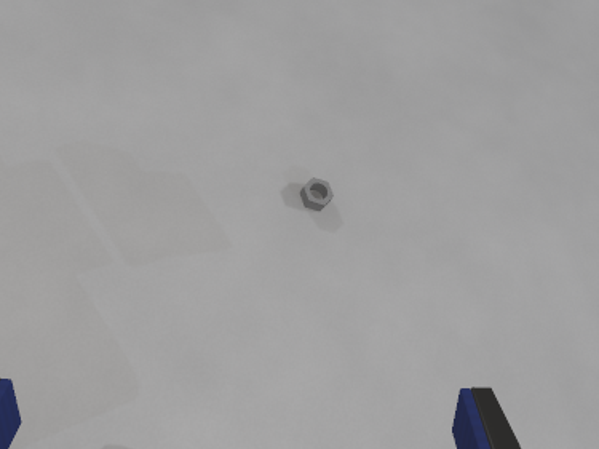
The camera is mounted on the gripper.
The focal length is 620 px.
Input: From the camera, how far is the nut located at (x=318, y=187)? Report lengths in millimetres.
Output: Approx. 215 millimetres.
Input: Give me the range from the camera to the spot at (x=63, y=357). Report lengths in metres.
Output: Approx. 0.169 metres.
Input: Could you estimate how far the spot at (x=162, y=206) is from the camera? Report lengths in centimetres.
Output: Approx. 19.6 centimetres.
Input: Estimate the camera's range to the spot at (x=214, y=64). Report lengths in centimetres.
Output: Approx. 22.8 centimetres.
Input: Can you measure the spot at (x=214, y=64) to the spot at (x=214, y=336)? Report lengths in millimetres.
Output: Approx. 103 millimetres.
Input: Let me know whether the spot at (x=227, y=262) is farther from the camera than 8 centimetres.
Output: Yes.
